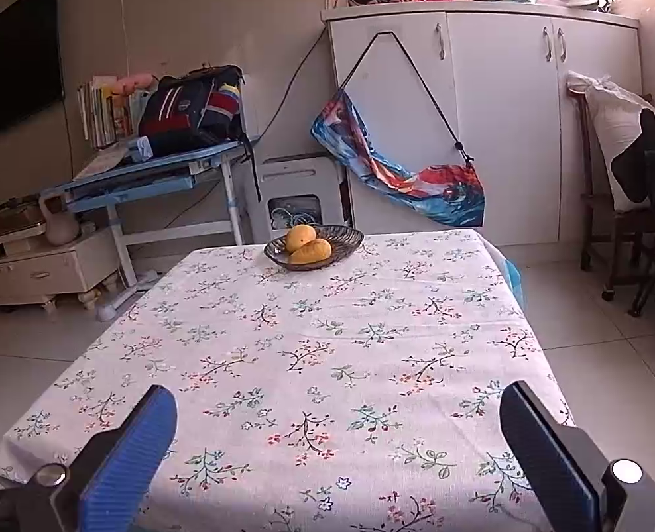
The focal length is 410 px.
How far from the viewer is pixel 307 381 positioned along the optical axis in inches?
13.56

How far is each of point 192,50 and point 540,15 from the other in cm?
139.9

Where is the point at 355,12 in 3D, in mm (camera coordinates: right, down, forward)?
(88, -872, 1203)

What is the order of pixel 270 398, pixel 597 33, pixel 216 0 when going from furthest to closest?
pixel 216 0 → pixel 597 33 → pixel 270 398

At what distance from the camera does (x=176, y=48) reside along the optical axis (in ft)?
4.996

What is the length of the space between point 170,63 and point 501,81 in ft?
4.484

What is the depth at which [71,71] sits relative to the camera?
1.578 meters

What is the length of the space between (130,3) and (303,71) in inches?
35.99

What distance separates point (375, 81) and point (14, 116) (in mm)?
1966

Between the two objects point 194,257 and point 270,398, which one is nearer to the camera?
point 270,398

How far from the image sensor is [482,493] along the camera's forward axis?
202 millimetres

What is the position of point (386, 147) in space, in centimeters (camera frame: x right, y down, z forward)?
(20.4, -41.2, 136.4)

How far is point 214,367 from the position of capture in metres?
0.382

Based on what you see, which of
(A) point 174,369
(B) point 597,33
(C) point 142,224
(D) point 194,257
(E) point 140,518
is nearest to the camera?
(E) point 140,518

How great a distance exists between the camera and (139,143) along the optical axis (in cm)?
119.8

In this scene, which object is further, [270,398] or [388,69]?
[388,69]

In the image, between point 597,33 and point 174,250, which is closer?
point 597,33

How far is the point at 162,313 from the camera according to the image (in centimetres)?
51.2

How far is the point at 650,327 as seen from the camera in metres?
0.959

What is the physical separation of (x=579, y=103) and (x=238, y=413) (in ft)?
4.957

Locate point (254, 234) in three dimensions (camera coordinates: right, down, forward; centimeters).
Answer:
(-28.0, -12.1, 155.7)

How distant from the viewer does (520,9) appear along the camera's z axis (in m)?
1.106

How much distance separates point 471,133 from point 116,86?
58.97 inches
